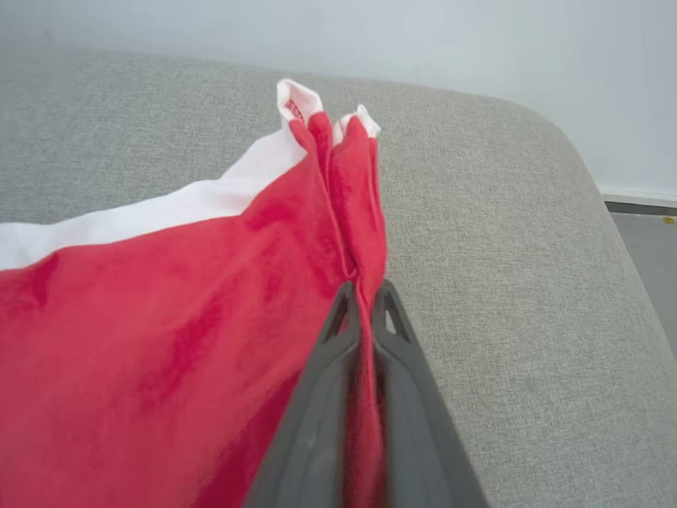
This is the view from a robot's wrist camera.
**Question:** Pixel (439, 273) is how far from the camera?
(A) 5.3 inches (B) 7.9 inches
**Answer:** B

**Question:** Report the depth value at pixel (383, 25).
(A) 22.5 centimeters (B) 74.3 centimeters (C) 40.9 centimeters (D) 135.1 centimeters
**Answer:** C

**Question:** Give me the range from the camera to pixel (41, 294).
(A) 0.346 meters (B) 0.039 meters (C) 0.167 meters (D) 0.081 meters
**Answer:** C

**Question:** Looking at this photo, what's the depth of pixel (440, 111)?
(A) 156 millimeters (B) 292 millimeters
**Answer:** B

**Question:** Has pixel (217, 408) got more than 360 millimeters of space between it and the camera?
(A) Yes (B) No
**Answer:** B

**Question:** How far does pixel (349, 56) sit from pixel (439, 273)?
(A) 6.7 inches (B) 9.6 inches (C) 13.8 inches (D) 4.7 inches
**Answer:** C

